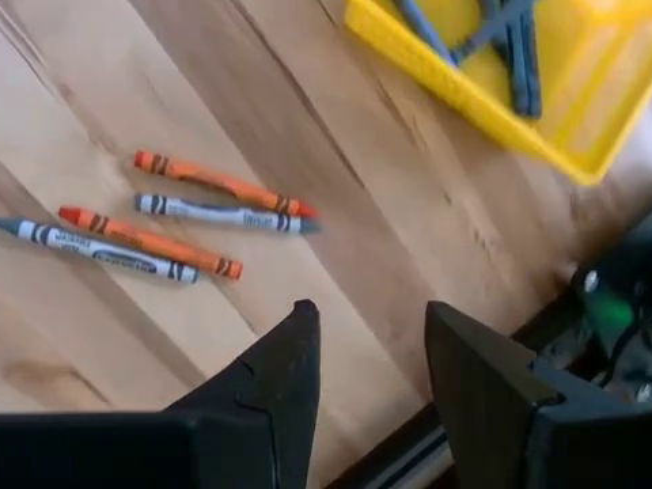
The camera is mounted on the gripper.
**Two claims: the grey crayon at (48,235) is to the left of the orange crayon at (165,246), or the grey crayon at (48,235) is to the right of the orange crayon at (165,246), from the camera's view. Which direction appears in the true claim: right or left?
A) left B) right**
A) left

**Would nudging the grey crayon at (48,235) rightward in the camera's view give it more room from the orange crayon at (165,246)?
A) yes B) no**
B) no

